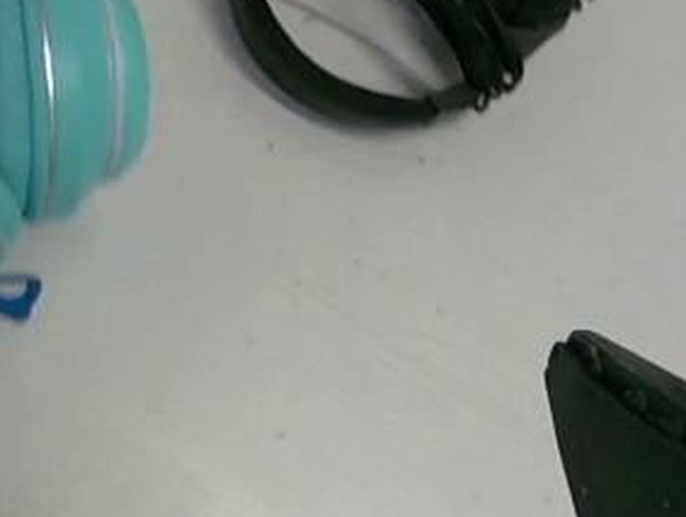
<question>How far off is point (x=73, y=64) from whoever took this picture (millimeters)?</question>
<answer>About 266 millimeters</answer>
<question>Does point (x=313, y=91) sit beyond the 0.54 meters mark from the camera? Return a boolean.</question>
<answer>False</answer>
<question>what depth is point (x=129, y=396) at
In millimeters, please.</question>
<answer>About 379 millimeters</answer>
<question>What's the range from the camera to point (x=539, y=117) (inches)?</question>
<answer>About 19.0 inches</answer>
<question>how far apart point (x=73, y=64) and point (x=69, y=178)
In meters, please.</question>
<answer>About 0.035 meters</answer>
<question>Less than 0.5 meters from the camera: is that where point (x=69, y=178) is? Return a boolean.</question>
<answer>True</answer>
